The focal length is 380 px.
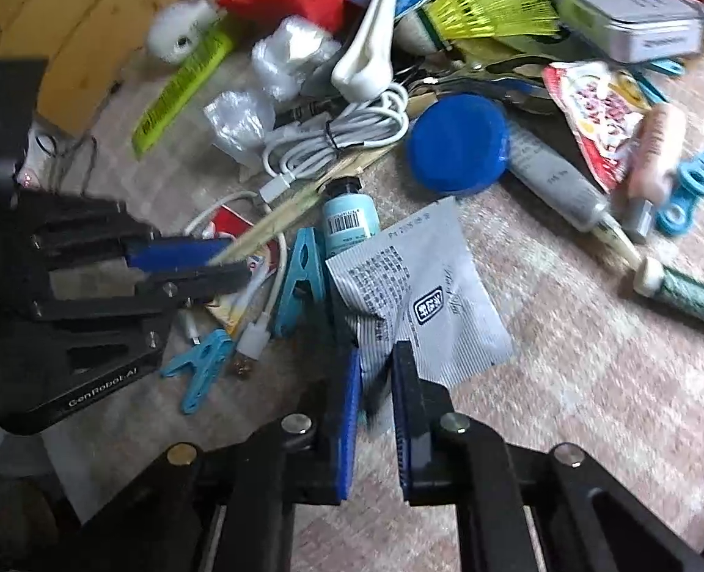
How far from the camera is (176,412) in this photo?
0.203m

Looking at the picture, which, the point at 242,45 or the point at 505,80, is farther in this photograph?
the point at 242,45

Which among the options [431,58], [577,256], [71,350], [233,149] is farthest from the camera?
[233,149]

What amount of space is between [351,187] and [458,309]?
0.071 meters

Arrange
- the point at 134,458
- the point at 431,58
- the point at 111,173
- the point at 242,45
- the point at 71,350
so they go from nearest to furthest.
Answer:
1. the point at 71,350
2. the point at 431,58
3. the point at 134,458
4. the point at 242,45
5. the point at 111,173

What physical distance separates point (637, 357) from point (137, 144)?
373 millimetres

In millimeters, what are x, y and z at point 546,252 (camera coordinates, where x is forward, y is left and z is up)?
(144, -82, 13)

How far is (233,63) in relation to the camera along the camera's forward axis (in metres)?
0.248

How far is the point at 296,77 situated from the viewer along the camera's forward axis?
17.8cm

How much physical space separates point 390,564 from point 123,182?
1.092 ft

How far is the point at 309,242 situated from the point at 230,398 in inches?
3.73

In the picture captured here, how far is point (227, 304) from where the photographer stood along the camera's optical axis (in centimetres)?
19.2

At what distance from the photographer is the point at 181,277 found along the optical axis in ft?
0.497

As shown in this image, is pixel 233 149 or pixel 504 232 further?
pixel 233 149

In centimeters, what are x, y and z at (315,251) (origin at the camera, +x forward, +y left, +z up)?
(17.1, 1.7, 1.6)

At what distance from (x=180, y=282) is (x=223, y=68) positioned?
0.655ft

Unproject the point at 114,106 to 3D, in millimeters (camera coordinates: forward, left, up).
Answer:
(325, 270, 191)

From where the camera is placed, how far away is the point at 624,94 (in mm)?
125

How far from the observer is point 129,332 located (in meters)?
0.122

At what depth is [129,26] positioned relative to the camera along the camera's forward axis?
316 millimetres

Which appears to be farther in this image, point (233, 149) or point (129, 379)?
point (233, 149)

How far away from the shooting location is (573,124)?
12.9 cm

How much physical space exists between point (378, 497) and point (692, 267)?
0.174 metres
